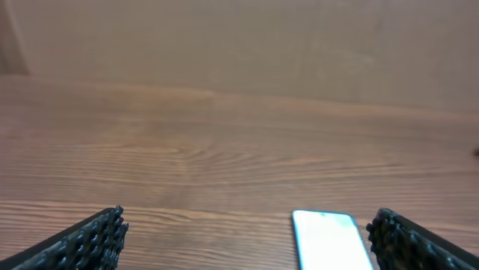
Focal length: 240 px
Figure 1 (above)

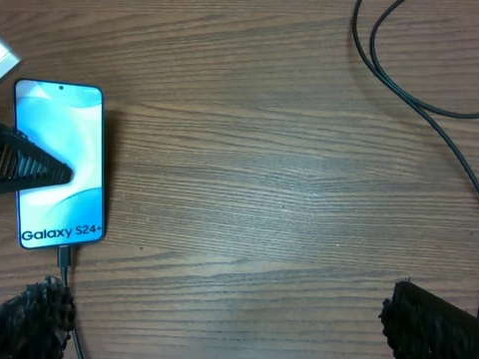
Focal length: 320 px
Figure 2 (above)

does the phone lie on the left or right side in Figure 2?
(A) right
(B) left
B
